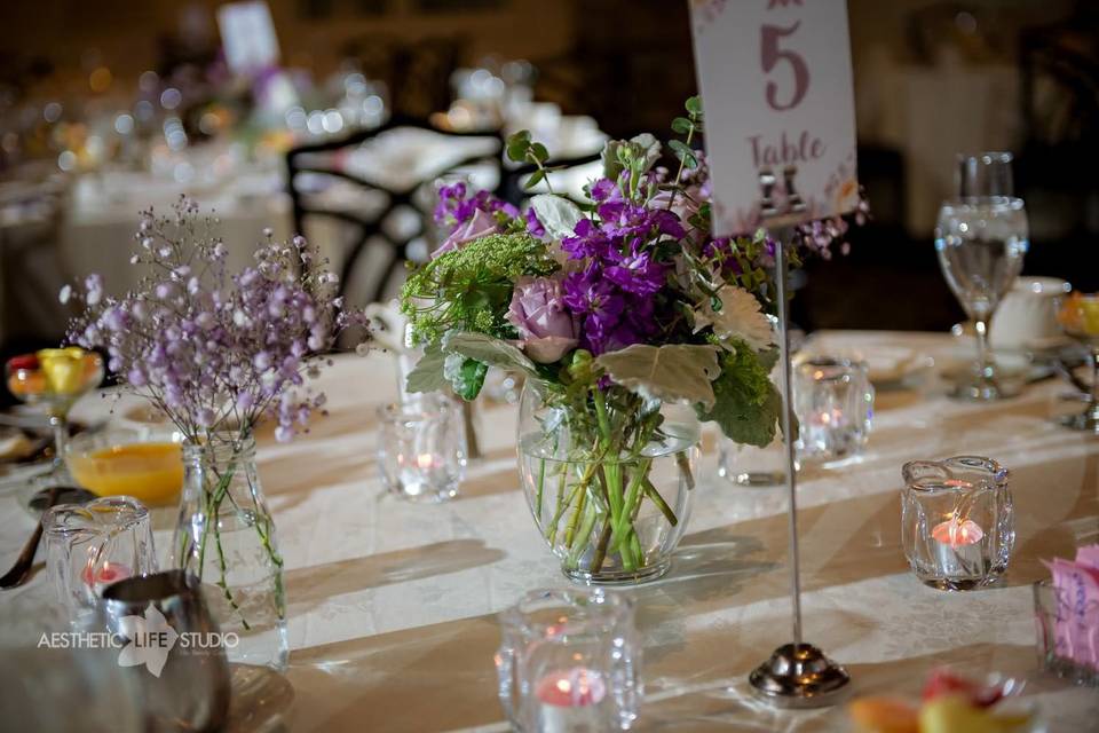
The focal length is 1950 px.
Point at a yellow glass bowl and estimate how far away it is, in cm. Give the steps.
Position in the image: (129, 464)
Endpoints: (65, 456), (182, 471)
Size in pixels = sqrt((182 - 65)^2 + (471 - 456)^2) = 118 px
True size: about 8.2 cm
Depth = focal length * true size / size in pixels = 1950 * 8.2 / 118 = 135.5 cm
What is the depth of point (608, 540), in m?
1.144
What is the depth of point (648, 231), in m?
1.084
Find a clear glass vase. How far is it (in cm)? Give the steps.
Position in the image: (234, 549)
Endpoints: (208, 441), (263, 665)
Size in pixels = sqrt((263 - 208)^2 + (665 - 441)^2) = 231 px
True size: about 12.8 cm
Depth = focal length * true size / size in pixels = 1950 * 12.8 / 231 = 108.1 cm
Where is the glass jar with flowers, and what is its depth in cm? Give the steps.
Position in the image: (605, 341)
Endpoints: (526, 132), (646, 578)
Size in pixels = sqrt((646 - 526)^2 + (578 - 132)^2) = 462 px
True size: about 26.4 cm
Depth = focal length * true size / size in pixels = 1950 * 26.4 / 462 = 111.4 cm
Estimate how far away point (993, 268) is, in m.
1.513
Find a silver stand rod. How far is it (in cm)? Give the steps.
Position in the image: (798, 656)
Endpoints: (784, 171), (798, 707)
Size in pixels = sqrt((798 - 784)^2 + (707 - 171)^2) = 536 px
True size: about 27.7 cm
Depth = focal length * true size / size in pixels = 1950 * 27.7 / 536 = 100.8 cm
